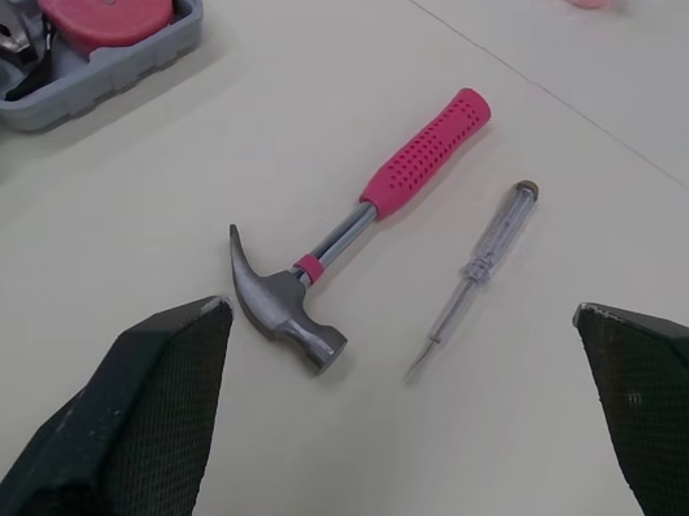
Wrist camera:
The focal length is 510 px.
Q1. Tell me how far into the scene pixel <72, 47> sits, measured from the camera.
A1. Its depth is about 0.263 m.

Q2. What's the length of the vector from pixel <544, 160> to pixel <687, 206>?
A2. It comes to 0.093 m.

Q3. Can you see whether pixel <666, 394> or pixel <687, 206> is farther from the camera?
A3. Pixel <687, 206>, by depth.

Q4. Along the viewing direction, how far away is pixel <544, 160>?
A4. I'd say 0.288 m.

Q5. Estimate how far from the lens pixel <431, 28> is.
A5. Its depth is about 0.327 m.

